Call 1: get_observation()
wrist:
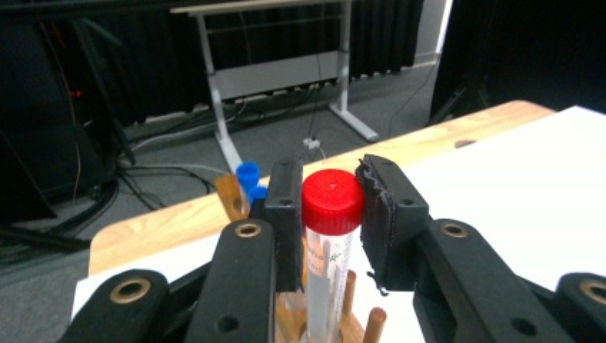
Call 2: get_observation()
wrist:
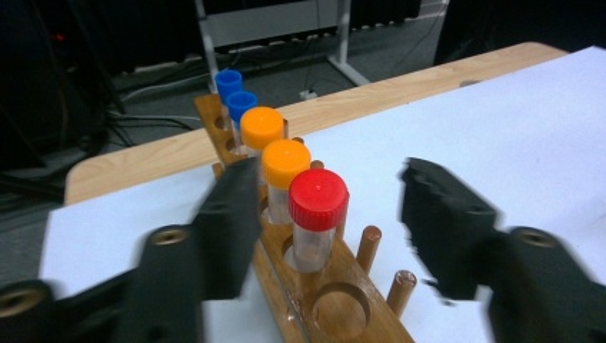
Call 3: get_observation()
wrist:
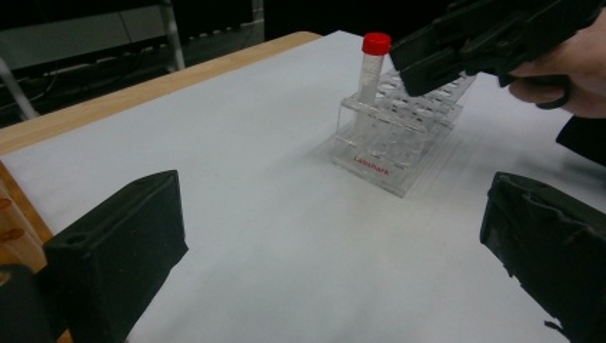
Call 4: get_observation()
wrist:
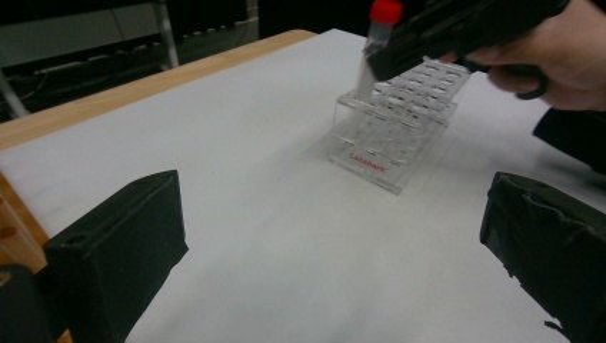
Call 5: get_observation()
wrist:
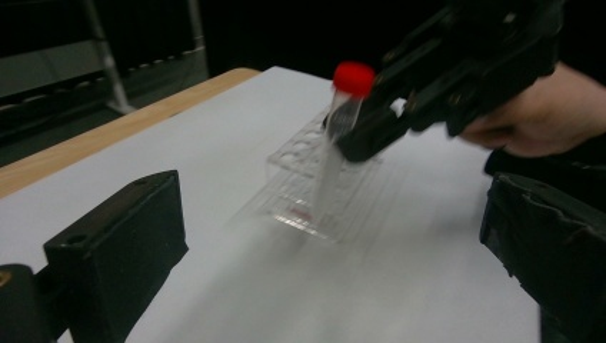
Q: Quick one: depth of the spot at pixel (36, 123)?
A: 1.58 m.
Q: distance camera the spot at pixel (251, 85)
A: 0.59 m.
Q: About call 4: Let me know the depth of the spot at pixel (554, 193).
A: 0.07 m.
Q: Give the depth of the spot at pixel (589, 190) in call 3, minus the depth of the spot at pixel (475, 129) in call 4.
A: -0.08 m.
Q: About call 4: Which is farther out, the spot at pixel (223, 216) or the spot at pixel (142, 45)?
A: The spot at pixel (142, 45).
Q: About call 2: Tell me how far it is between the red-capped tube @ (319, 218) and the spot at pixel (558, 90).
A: 0.48 m.
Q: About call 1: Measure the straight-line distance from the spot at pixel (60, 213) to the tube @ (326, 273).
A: 1.55 m.
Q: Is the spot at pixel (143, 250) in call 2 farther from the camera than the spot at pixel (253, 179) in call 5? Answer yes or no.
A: No.
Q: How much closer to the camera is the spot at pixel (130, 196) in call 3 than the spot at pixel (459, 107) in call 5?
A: 0.09 m.
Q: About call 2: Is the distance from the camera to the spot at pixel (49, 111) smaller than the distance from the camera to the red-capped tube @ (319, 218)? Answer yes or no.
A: No.
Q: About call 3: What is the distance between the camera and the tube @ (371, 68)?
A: 0.25 m.
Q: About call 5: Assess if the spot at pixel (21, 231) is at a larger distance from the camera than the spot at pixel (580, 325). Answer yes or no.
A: Yes.
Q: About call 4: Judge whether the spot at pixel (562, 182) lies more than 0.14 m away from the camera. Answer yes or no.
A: Yes.
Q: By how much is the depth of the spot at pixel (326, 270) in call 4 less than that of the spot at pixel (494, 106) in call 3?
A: 0.20 m.
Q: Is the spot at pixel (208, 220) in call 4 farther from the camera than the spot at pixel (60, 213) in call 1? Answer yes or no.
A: No.
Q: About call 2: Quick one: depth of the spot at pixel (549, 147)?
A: 0.33 m.
